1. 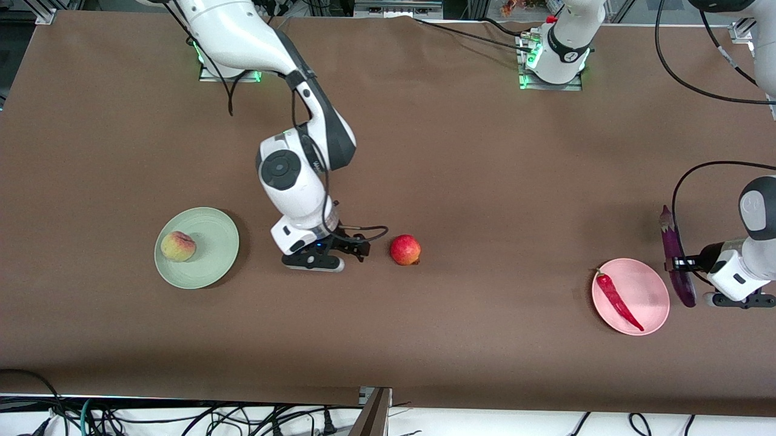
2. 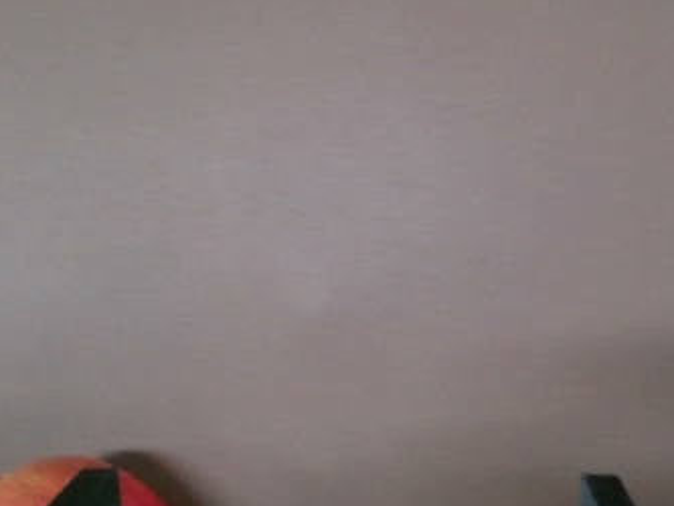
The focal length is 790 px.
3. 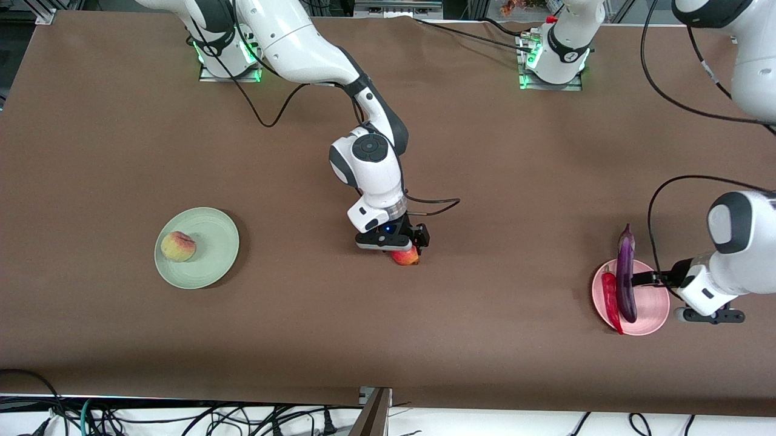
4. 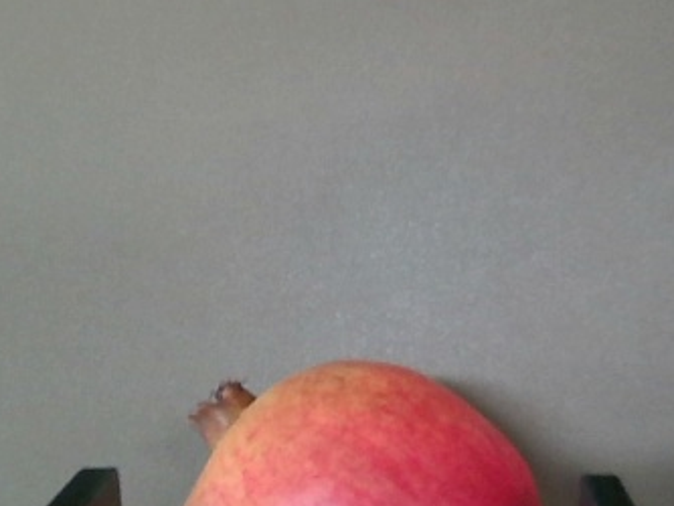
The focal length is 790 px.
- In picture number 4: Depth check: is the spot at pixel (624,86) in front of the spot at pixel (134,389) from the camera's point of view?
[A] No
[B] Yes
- B
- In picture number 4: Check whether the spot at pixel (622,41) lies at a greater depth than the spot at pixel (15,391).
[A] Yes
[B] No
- B
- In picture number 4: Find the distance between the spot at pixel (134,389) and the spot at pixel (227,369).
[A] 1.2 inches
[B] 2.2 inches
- A
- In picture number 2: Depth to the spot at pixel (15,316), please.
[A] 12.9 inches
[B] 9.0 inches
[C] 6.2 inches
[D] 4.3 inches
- A
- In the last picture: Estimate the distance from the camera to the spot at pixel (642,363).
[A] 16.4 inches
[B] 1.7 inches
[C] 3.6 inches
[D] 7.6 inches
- D
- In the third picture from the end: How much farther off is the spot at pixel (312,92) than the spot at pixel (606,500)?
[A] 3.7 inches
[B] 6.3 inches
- B
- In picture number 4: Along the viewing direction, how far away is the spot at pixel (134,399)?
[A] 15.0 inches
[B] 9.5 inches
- B
